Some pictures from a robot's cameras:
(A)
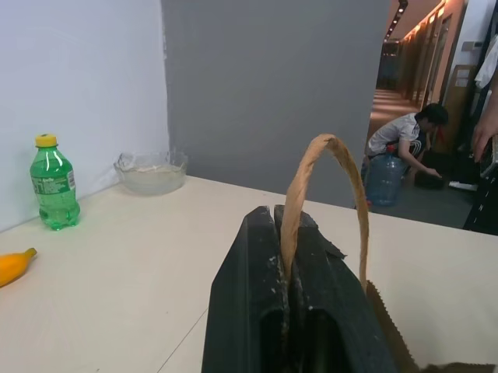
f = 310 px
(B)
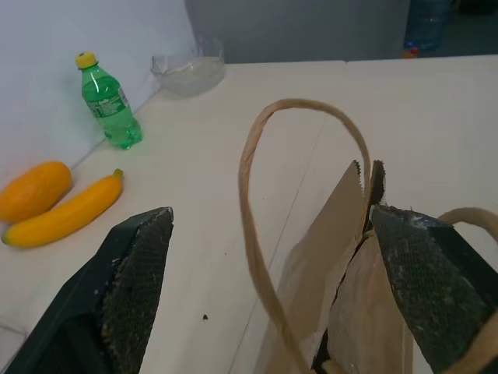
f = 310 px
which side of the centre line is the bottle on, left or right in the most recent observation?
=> left
